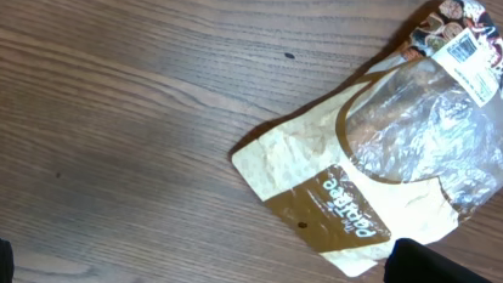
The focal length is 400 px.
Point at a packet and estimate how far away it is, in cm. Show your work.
Pixel: (379, 169)
Endpoints: (356, 82), (456, 226)
Span in pixels = √((456 - 356)² + (226 - 82)²) = 175 px
Physical span ≈ 12.3 cm
Distance = focal length × physical span / span in pixels = 400 × 12.3 / 175 = 28.1 cm
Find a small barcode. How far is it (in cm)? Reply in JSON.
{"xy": [463, 49], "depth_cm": 28.8}
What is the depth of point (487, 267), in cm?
34.7
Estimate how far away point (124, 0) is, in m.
0.301
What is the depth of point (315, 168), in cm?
28.7
